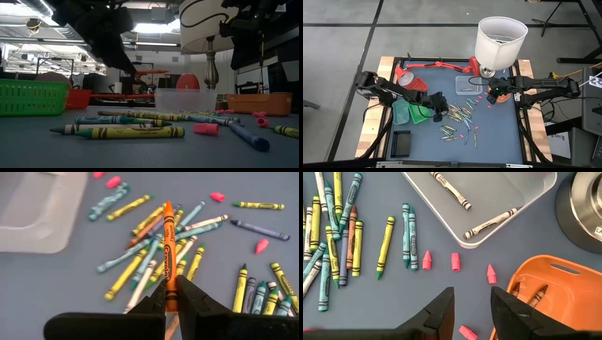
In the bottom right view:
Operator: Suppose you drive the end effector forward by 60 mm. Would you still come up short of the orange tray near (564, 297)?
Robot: yep
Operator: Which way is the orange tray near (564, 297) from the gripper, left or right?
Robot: right
